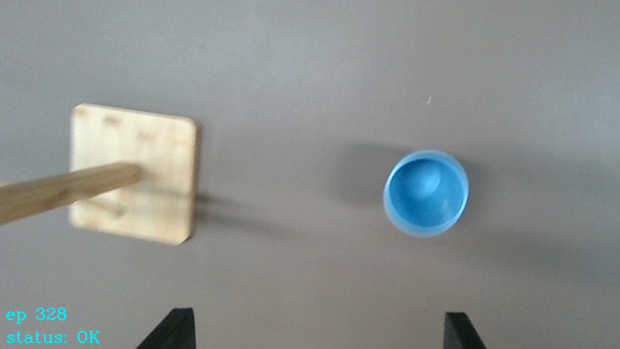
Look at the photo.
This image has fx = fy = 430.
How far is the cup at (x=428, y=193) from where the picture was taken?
The camera is 50.8 cm from the cup at (x=428, y=193).
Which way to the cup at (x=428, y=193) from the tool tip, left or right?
From what I can see, right.
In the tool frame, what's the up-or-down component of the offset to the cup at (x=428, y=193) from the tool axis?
I'd say 1.1 cm up.
